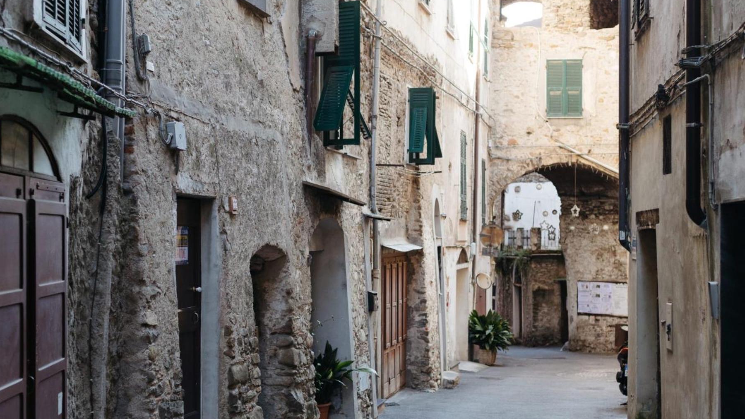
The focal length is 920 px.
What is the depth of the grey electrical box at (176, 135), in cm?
660.2
